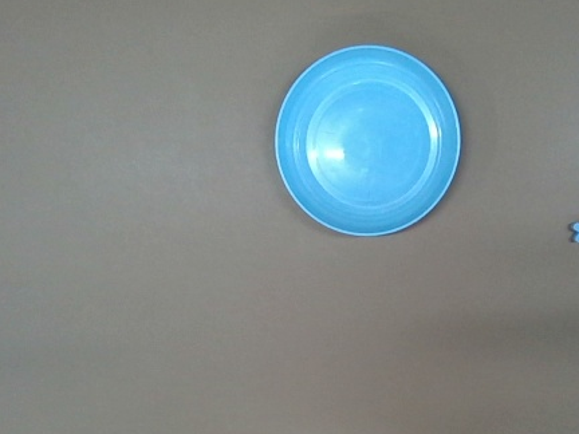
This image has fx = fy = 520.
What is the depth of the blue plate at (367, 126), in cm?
54.2
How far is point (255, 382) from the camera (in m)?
0.64
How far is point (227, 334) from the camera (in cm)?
62.8
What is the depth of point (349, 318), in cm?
61.7
